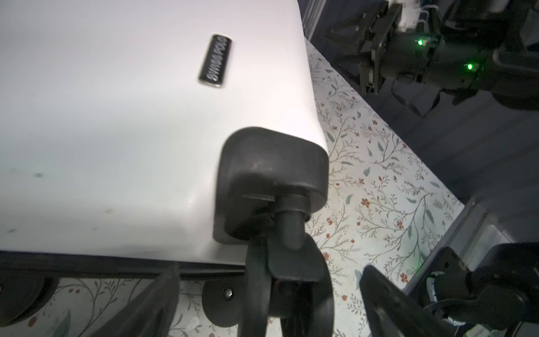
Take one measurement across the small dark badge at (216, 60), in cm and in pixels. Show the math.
True span ~ 1.4 cm
Edge pixels: (205, 57), (226, 63)
Apparent span = sqrt((226 - 205)**2 + (63 - 57)**2) = 22 px
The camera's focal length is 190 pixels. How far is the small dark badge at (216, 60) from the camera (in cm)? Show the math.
Depth = focal length * true span / apparent span = 190 * 1.4 / 22 = 12.1 cm
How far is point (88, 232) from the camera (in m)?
0.088
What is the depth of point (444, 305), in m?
0.293
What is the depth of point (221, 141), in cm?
10.2
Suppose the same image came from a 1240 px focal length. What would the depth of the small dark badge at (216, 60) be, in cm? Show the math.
Depth = focal length * true span / apparent span = 1240 * 1.4 / 22 = 78.9 cm
